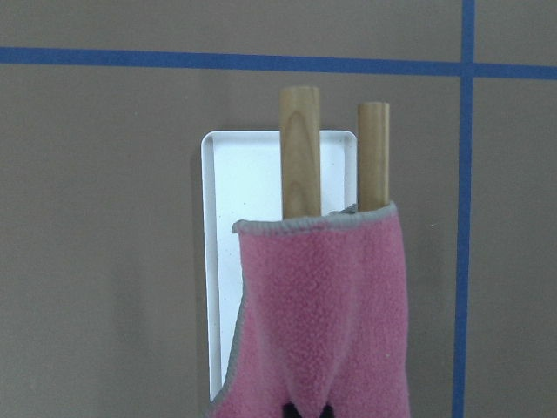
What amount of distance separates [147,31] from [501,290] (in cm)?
32.1

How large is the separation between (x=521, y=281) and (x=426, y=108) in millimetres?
159

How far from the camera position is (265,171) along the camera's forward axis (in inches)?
11.00

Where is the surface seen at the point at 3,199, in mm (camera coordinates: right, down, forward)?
(-173, -7, 254)

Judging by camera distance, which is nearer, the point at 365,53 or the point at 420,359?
the point at 365,53

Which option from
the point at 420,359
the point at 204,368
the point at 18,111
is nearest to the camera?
the point at 18,111

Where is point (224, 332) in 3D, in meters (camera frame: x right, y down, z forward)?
(-0.038, 0.084, 0.283)

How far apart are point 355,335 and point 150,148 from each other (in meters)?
0.18

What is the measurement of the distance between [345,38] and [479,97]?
0.11 metres

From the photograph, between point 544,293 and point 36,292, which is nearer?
point 36,292

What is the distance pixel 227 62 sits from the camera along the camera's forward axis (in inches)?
10.66

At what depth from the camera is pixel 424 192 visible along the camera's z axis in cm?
30.2

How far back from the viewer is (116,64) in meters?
0.26

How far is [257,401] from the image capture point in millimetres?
164

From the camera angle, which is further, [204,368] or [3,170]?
[204,368]

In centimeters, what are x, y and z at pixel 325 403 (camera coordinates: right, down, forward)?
(1.8, 7.4, 15.6)

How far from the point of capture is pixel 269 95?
0.909ft

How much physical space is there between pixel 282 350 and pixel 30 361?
20.3 centimetres

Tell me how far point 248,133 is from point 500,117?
0.19 meters

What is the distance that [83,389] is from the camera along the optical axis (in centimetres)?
27.1

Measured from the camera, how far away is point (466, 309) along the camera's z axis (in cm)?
31.6

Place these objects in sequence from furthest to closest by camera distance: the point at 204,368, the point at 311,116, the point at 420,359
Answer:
the point at 420,359 → the point at 204,368 → the point at 311,116

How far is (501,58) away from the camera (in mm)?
304
